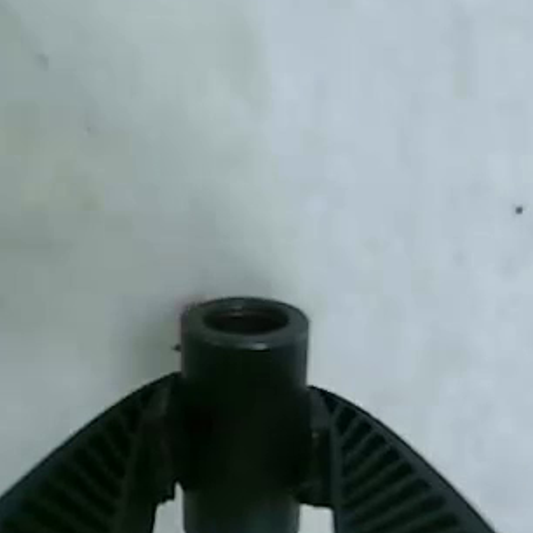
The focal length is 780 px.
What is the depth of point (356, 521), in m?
0.095
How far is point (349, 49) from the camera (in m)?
0.112
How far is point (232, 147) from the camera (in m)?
0.118
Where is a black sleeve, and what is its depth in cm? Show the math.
Position in the image: (241, 434)
Edge pixels: (183, 427), (312, 427)
Span in pixels = 312 − 183 = 129 px
True span ≈ 1.9 cm
Distance from the camera = focal length × true span ÷ span in pixels = 780 × 1.9 ÷ 129 = 11.5 cm
